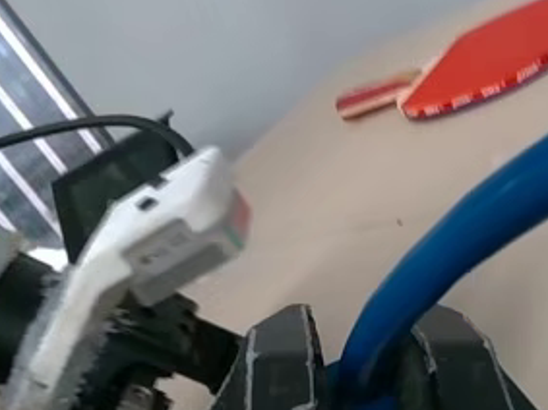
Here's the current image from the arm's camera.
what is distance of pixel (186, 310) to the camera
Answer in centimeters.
28.1

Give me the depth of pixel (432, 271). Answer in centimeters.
7.0

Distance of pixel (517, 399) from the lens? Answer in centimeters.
7.1

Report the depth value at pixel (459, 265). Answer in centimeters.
6.8

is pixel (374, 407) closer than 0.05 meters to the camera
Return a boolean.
false

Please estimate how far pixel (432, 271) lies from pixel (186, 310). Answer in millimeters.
219

